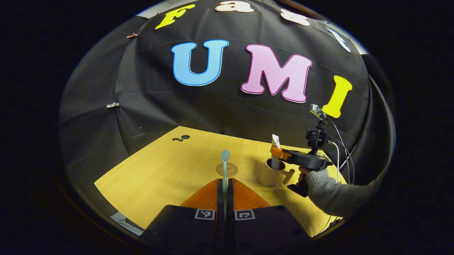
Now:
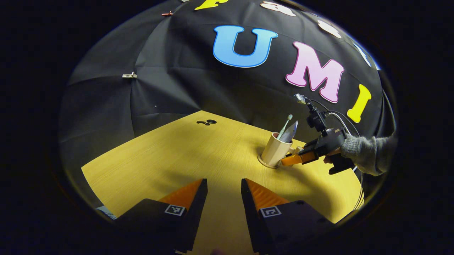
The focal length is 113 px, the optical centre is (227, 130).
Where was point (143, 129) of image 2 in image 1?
[134, 148]
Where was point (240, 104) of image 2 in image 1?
[207, 117]
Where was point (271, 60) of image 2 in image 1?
[225, 71]
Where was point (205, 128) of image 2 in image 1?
[180, 143]
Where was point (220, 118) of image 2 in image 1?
[195, 132]
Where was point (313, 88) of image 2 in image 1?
[273, 92]
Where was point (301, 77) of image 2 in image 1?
[258, 83]
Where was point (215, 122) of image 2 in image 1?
[189, 136]
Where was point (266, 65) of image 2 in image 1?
[221, 79]
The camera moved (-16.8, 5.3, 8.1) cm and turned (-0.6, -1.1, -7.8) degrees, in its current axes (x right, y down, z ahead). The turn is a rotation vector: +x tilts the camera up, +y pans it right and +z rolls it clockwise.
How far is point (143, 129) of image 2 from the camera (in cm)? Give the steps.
In image 1: (134, 148)
Lens distortion: too large to triangulate
Depth by eye ≈ 57.1 cm
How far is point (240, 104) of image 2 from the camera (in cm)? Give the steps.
In image 1: (207, 117)
Lens distortion: too large to triangulate
Depth by eye ≈ 61.3 cm
